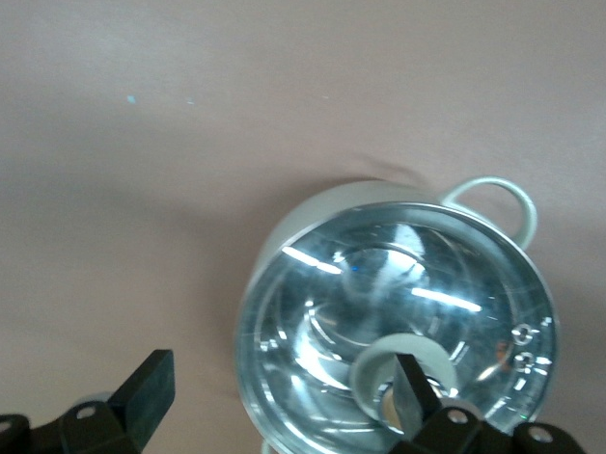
how far away is the spot at (425, 251) from the pot at (315, 216)
Answer in a sentence. My estimate is 12.8 centimetres.
From the camera, how far is the spot at (157, 118)? Tell me briefly. Estimated at 38.0 centimetres.
Would you say the spot at (451, 424) or the pot at (315, 216) is farther from the camera? Answer in a sentence. The pot at (315, 216) is more distant.
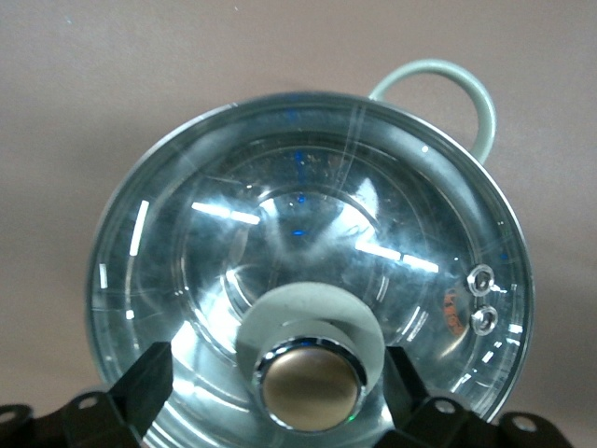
how far away is the tan knob at (312, 390) from the spot at (133, 220)
Answer in a sentence. My estimate is 12.6 centimetres.
From the camera, how far is the tan knob at (312, 390)? Tell me briefly. Estimated at 13.2 centimetres.
Would you say the spot at (157, 16) or the spot at (565, 425) is farther from the camera? Answer in a sentence. The spot at (565, 425) is more distant.
